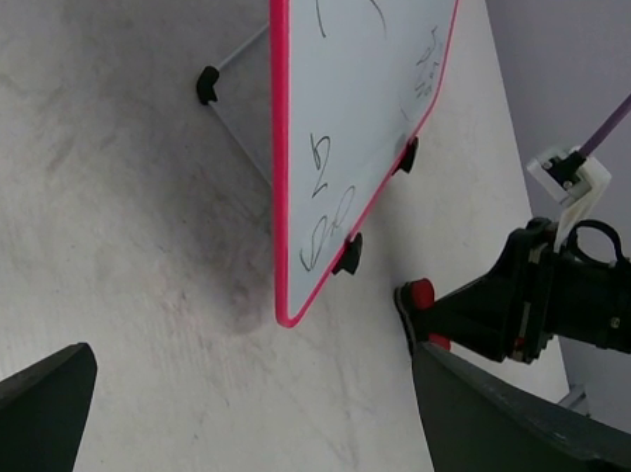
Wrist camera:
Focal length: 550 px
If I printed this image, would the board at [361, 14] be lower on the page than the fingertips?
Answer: No.
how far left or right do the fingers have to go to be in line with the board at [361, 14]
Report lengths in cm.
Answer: It's 5.3 centimeters right.
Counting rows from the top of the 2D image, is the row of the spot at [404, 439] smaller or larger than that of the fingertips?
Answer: The row number is larger for the spot at [404, 439].
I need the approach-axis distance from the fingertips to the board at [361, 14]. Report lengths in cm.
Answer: I'd say 20.0 centimeters.
